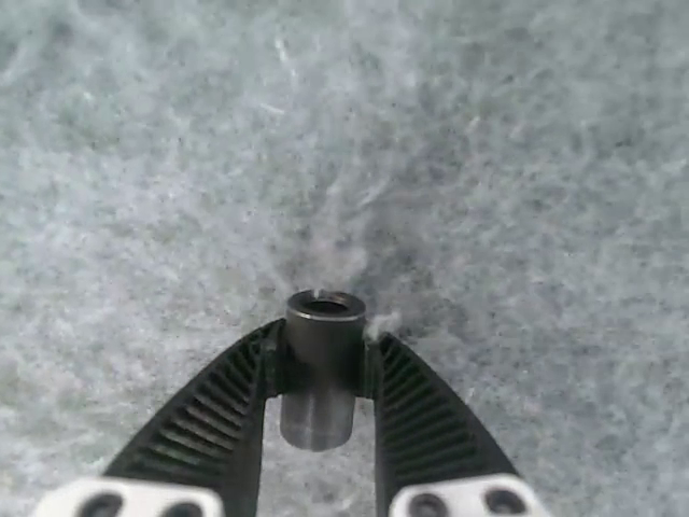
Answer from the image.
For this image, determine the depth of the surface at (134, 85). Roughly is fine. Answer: 0.12m or so.
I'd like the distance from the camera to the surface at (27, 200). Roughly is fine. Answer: About 0.13m.
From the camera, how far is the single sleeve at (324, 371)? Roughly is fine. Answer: Roughly 0.11m from the viewpoint.
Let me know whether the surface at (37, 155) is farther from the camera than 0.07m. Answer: Yes
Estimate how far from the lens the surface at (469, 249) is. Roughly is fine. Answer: Close to 0.13m.
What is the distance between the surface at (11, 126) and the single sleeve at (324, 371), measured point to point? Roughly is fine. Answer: Close to 0.10m.
